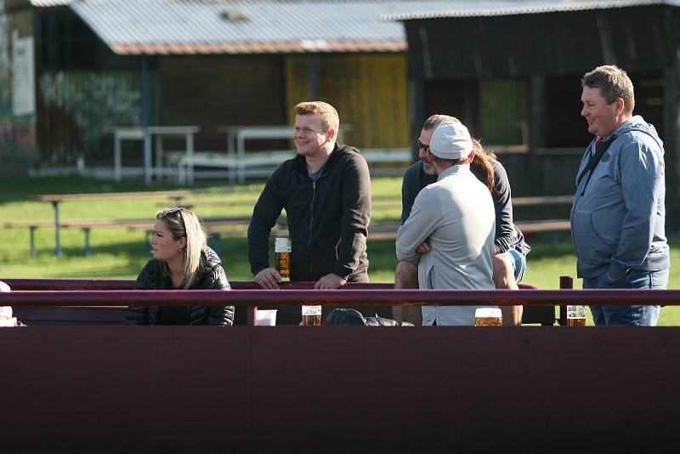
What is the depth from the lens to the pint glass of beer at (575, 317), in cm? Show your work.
Opposite edges: (576, 305), (576, 326)
Actual size across the view ≈ 9.1 cm
Size in the image = 326 - 305 = 21 px
Focal length ≈ 2590 px
Distance from the camera = focal length × actual size / size in the image = 2590 × 9.1 / 21 = 1122.3 cm
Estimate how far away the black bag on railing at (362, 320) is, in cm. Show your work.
Opposite edges: (324, 323), (413, 324)
Actual size across the view ≈ 38.9 cm
Size in the image = √((413 - 324)² + (324 - 323)²) = 89 px
Distance from the camera = focal length × actual size / size in the image = 2590 × 38.9 / 89 = 1132.0 cm
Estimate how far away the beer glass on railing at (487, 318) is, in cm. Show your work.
Opposite edges: (474, 317), (502, 317)
Actual size across the view ≈ 11.6 cm
Size in the image = 502 - 474 = 28 px
Distance from the camera = focal length × actual size / size in the image = 2590 × 11.6 / 28 = 1073.0 cm
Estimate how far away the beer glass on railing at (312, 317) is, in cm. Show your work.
Opposite edges: (301, 315), (321, 315)
Actual size across the view ≈ 9.1 cm
Size in the image = 321 - 301 = 20 px
Distance from the camera = focal length × actual size / size in the image = 2590 × 9.1 / 20 = 1178.5 cm
